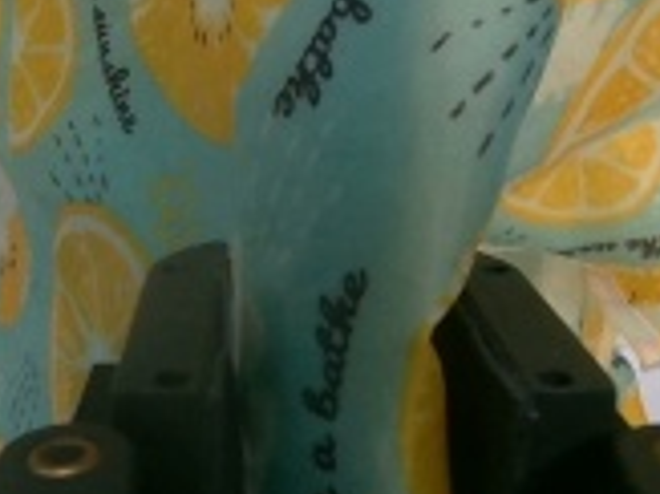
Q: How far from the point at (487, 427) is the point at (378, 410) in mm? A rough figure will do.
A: 10mm
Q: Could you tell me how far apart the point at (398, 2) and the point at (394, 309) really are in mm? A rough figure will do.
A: 27mm
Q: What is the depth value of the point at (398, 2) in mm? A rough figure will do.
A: 77mm
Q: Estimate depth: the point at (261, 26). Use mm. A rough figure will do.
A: 85mm
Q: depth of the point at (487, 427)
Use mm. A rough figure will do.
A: 83mm
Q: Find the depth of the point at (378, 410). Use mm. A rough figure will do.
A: 82mm
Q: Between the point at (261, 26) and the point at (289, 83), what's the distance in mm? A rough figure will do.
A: 7mm
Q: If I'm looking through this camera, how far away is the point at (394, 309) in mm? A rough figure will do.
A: 80mm
